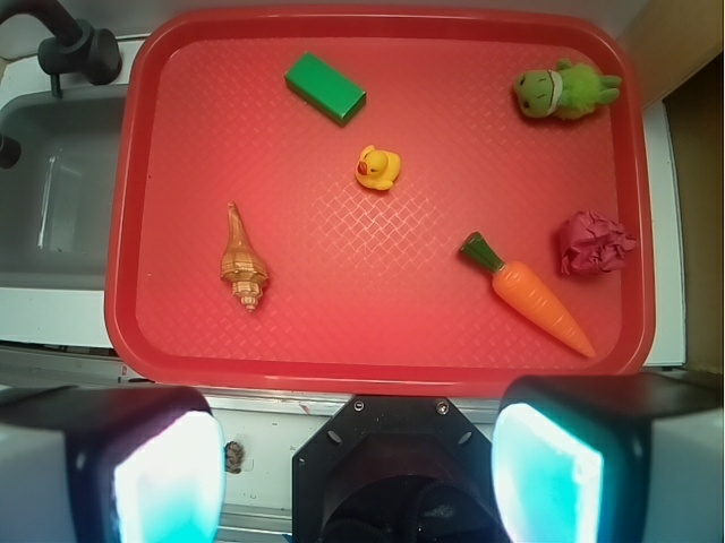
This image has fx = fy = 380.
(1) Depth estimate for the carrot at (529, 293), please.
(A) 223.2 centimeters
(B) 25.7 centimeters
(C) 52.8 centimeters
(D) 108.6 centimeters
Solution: (B)
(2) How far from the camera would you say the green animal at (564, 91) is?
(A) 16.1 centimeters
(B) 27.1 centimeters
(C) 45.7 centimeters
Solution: (B)
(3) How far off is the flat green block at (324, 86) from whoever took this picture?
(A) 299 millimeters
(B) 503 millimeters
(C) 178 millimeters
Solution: (A)
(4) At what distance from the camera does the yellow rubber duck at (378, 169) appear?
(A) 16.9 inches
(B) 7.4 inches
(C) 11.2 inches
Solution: (C)
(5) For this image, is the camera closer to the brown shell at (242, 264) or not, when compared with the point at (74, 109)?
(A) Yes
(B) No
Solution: (A)
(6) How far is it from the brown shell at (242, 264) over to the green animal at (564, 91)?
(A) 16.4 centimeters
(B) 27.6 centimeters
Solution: (B)
